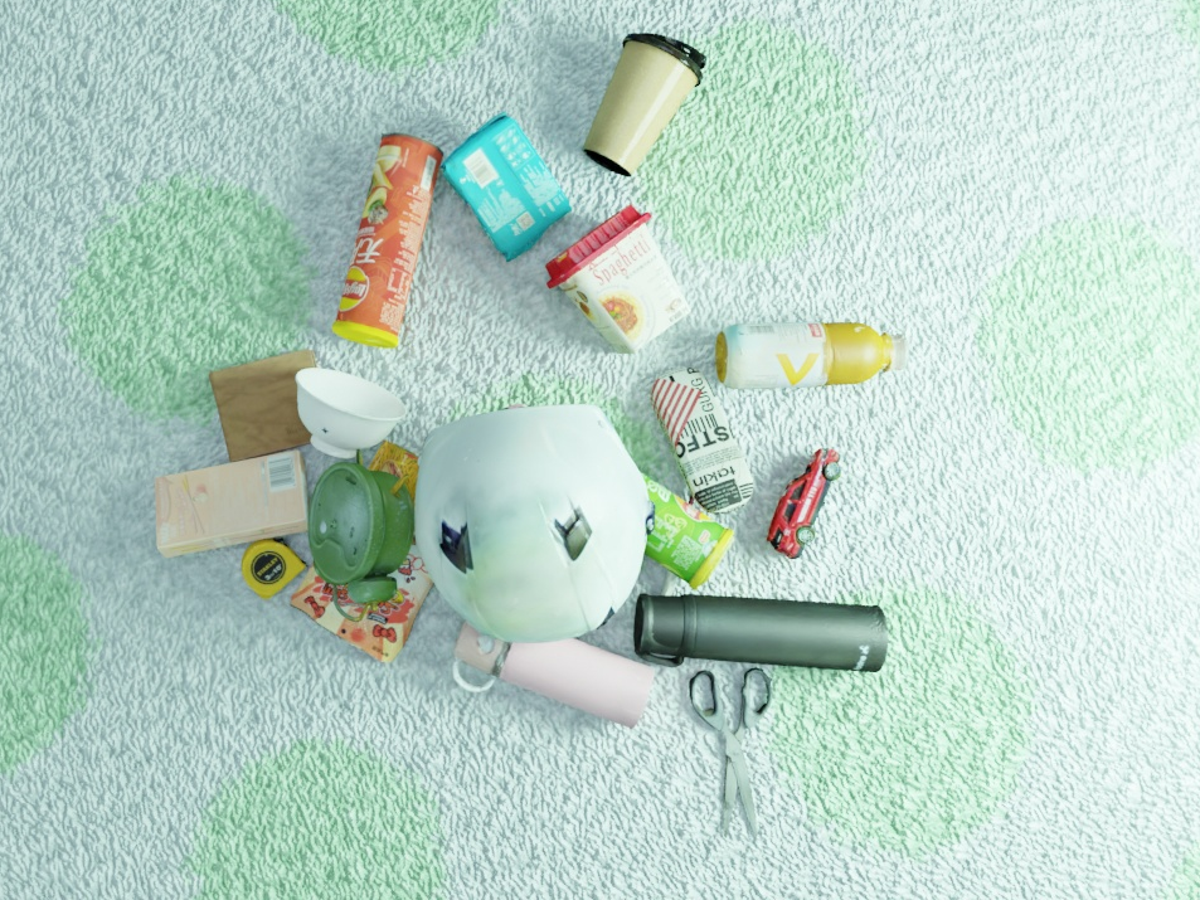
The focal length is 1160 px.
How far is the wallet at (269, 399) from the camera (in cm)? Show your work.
Edges: (211, 389), (316, 363)
Actual size across the line of sight ~ 11.5 cm
Size in the image = sqrt((316 - 211)**2 + (389 - 363)**2) = 108 px
Depth = focal length * actual size / size in the image = 1160 * 11.5 / 108 = 123.5 cm
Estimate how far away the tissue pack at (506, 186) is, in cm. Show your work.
Edges: (470, 136), (541, 236)
Actual size across the line of sight ~ 12.9 cm
Size in the image = sqrt((541 - 470)**2 + (236 - 136)**2) = 123 px
Depth = focal length * actual size / size in the image = 1160 * 12.9 / 123 = 121.7 cm
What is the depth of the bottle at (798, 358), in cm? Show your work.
Edges: (714, 357), (905, 351)
Actual size across the line of sight ~ 19.6 cm
Size in the image = sqrt((905 - 714)**2 + (357 - 351)**2) = 191 px
Depth = focal length * actual size / size in the image = 1160 * 19.6 / 191 = 119.0 cm
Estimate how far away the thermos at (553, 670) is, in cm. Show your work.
Edges: (454, 649), (650, 692)
Actual size across the line of sight ~ 20.4 cm
Size in the image = sqrt((650 - 454)**2 + (692 - 649)**2) = 201 px
Depth = focal length * actual size / size in the image = 1160 * 20.4 / 201 = 117.7 cm
